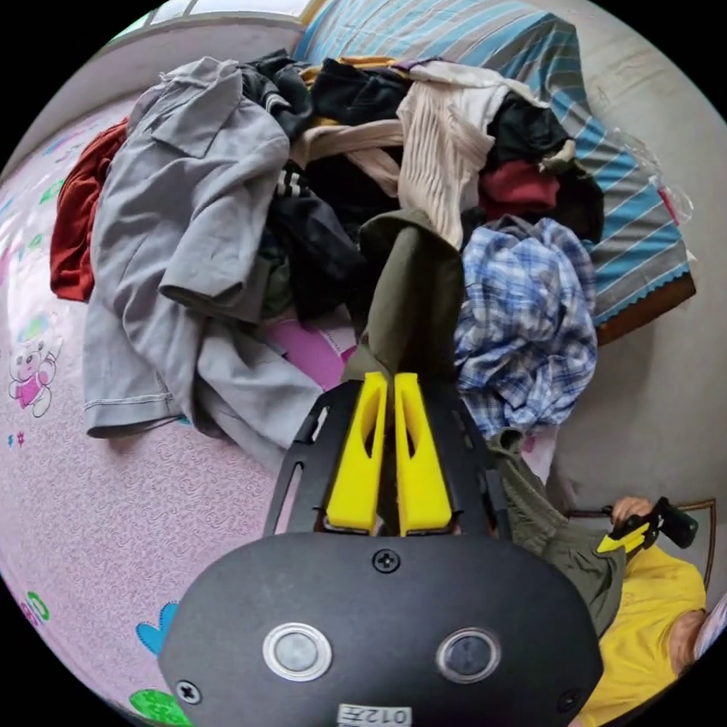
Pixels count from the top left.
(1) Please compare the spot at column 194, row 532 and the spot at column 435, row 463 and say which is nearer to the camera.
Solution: the spot at column 435, row 463
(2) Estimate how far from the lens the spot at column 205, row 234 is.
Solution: 17.0 cm
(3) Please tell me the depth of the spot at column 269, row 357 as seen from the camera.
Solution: 23.9 cm
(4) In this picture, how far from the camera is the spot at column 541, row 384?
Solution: 35.3 cm
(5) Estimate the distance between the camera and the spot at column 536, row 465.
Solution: 39.1 cm
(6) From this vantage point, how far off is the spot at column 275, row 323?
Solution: 28.4 cm
